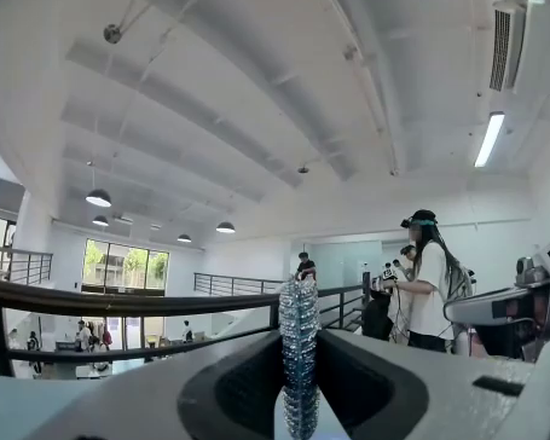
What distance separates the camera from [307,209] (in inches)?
189.30

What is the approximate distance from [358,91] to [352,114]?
456 millimetres

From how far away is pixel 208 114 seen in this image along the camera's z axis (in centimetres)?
301.7

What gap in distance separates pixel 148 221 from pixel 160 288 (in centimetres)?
261.6

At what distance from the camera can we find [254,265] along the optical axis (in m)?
5.549

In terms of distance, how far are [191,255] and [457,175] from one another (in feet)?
27.673

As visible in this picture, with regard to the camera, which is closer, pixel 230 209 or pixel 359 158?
pixel 359 158

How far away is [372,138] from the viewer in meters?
3.046

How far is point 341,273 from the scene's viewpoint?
5235 millimetres

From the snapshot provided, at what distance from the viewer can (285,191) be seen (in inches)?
211.00

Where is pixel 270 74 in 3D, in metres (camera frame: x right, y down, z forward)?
(-0.106, -2.005, 2.216)

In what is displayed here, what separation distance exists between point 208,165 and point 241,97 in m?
2.205

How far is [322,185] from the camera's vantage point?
15.440ft

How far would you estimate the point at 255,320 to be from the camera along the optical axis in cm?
272.7

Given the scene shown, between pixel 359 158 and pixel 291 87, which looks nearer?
pixel 291 87

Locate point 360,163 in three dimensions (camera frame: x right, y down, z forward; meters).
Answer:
(1.912, -1.317, 3.844)

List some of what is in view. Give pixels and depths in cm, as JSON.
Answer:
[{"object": "scrubber", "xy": [296, 352], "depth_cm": 8.5}]
